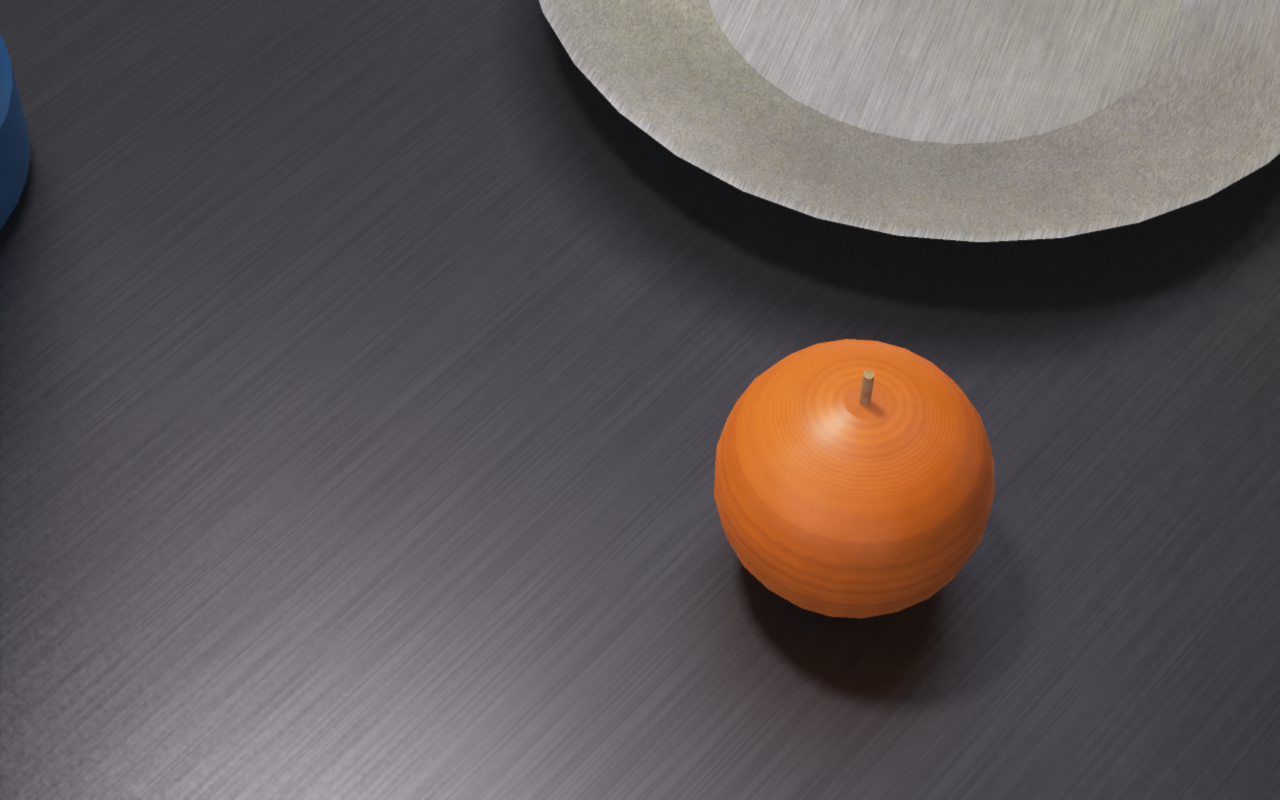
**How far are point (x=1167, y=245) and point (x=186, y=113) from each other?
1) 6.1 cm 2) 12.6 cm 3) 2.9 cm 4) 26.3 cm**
4)

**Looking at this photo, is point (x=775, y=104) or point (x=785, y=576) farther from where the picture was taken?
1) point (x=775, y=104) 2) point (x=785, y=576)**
1)

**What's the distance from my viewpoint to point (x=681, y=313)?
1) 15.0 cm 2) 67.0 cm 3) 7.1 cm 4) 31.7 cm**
2)

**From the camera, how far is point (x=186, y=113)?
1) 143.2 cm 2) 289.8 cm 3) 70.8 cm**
3)

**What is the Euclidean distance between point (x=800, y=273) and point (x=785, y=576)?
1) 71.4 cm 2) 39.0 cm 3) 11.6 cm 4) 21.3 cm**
3)

